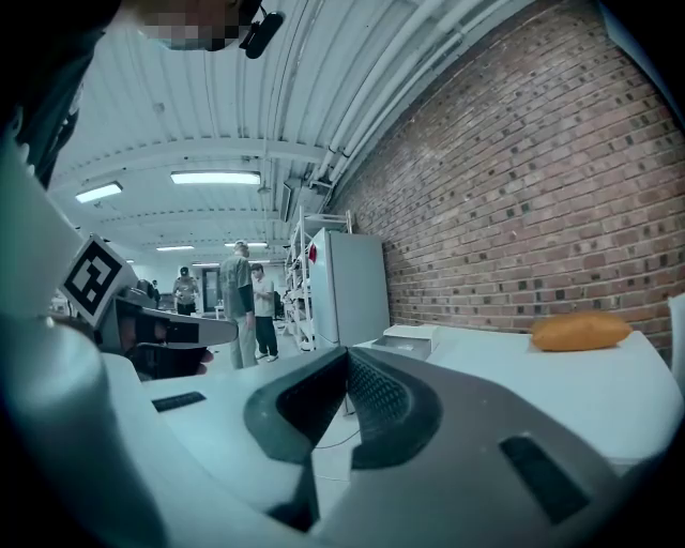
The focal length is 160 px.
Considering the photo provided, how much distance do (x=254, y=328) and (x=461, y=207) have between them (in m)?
2.075

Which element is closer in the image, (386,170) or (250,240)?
(386,170)

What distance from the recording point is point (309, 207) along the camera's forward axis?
8.951 ft

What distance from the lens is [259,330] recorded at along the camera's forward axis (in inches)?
90.92

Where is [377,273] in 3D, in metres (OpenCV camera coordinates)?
(0.259, 0.034, 1.347)

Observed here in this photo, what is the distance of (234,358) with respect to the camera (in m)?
1.463

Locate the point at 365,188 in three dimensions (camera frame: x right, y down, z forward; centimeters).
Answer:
(21.5, -91.2, 171.4)

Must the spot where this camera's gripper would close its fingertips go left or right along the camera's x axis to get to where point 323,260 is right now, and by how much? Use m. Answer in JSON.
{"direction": "left", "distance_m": 0.162}

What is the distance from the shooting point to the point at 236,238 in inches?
162.59

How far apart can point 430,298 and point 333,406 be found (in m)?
1.123

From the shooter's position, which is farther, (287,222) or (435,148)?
(287,222)

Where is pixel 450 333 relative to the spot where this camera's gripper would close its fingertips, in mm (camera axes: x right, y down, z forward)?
(597, 313, 690)

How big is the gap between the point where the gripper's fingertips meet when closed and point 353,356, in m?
0.017

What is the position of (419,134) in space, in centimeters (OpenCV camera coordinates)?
(56.1, -104.8, 97.4)

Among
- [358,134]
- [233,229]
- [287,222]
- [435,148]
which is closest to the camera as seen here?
[435,148]

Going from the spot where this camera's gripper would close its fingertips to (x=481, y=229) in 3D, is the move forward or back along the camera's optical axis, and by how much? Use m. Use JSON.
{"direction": "forward", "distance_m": 0.602}

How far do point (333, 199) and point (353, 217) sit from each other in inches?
33.47

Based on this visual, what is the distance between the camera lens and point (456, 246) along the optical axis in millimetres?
854

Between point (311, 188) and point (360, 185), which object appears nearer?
point (360, 185)

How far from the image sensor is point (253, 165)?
192.0cm

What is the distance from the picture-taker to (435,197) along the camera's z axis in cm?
95.3

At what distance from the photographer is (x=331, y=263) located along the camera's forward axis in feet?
3.836

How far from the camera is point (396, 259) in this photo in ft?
4.402

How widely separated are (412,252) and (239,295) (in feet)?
5.511

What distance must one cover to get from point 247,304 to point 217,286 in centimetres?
385.6

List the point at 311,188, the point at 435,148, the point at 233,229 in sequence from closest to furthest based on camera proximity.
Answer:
the point at 435,148, the point at 311,188, the point at 233,229

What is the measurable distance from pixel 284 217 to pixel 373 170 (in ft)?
7.068
